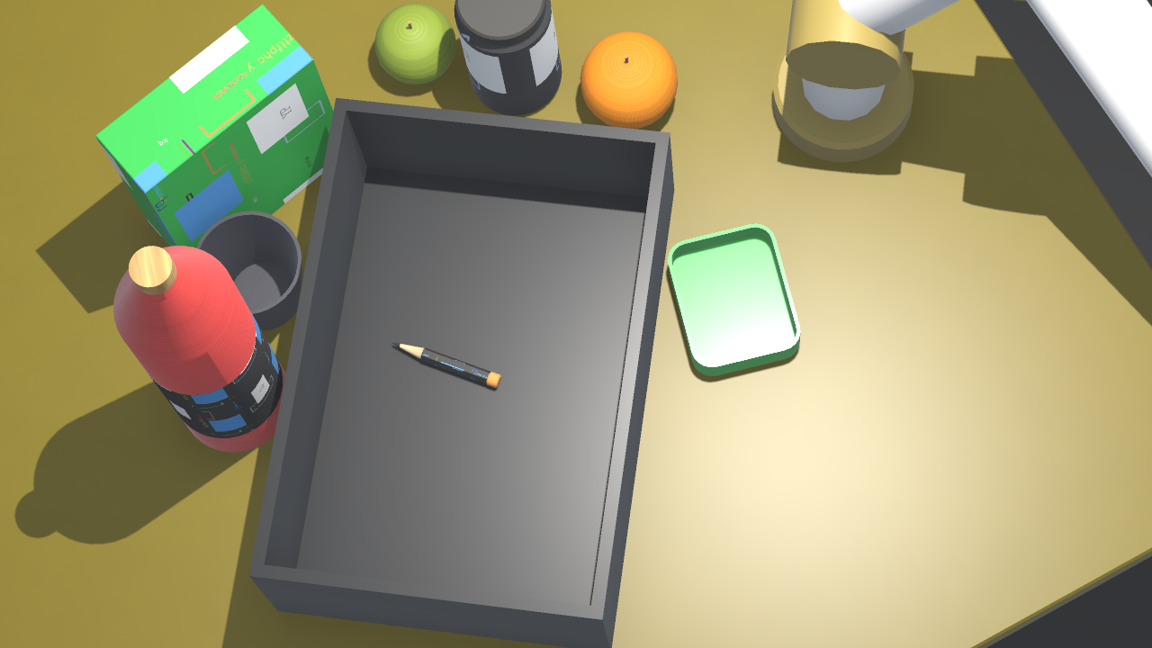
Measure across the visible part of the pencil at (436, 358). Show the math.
Physical size ≈ 9.3 cm
Endpoints: (392, 342), (500, 382)
Apparent size = √((500 - 392)² + (382 - 342)²) = 115 px
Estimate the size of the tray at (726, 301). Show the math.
Physical size ≈ 8.8 cm
Endpoints: (679, 314), (787, 285)
Apparent size = √((787 - 679)² + (314 - 285)²) = 112 px
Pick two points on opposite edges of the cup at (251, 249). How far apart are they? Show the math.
Physical size ≈ 9.0 cm
Endpoints: (226, 216), (297, 307)
Apparent size = √((297 - 226)² + (307 - 216)²) = 115 px
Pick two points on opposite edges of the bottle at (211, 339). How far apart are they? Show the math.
Physical size ≈ 8.5 cm
Endpoints: (150, 375), (253, 316)
Apparent size = √((253 - 150)² + (375 - 316)²) = 119 px
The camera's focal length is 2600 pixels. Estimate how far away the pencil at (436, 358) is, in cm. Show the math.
Distance = focal length × physical size / apparent size = 2600 × 9.3 / 115 = 210.3 cm
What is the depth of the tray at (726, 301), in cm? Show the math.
Distance = focal length × physical size / apparent size = 2600 × 8.8 / 112 = 204.3 cm
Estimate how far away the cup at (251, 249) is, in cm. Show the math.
Distance = focal length × physical size / apparent size = 2600 × 9.0 / 115 = 203.5 cm
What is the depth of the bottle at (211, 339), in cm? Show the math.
Distance = focal length × physical size / apparent size = 2600 × 8.5 / 119 = 185.7 cm
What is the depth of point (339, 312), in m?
2.072
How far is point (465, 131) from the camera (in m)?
2.015
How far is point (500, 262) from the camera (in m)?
2.085
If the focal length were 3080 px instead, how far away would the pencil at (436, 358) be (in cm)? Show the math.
Distance = focal length × physical size / apparent size = 3080 × 9.3 / 115 = 249.1 cm
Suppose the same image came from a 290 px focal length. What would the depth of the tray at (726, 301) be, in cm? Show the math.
Distance = focal length × physical size / apparent size = 290 × 8.8 / 112 = 22.8 cm
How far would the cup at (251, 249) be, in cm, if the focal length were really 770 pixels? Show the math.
Distance = focal length × physical size / apparent size = 770 × 9.0 / 115 = 60.3 cm
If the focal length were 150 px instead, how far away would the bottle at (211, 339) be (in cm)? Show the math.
Distance = focal length × physical size / apparent size = 150 × 8.5 / 119 = 10.7 cm
